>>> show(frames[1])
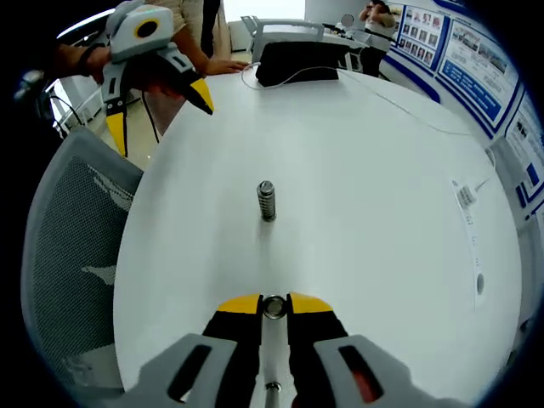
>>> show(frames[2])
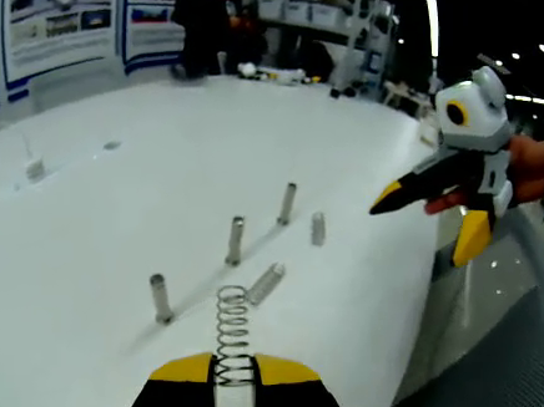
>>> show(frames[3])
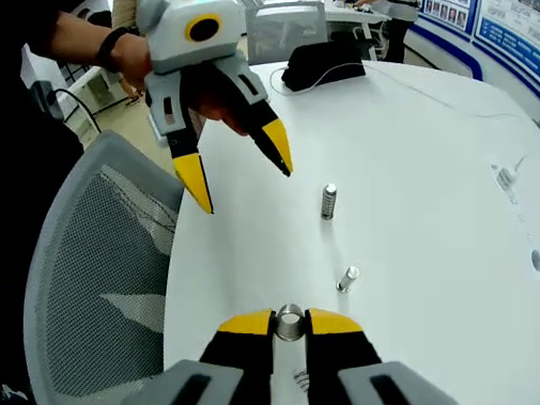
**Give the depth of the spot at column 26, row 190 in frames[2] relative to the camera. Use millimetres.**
302

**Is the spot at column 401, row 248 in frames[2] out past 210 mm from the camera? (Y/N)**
Y.

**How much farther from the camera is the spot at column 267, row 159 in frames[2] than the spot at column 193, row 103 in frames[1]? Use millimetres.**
329

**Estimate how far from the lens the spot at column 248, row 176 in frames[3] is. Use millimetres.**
343

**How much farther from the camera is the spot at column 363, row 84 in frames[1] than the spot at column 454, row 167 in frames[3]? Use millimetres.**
91

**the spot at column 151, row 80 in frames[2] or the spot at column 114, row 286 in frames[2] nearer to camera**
spot at column 114, row 286 in frames[2]

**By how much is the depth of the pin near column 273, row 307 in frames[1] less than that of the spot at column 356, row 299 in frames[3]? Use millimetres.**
112

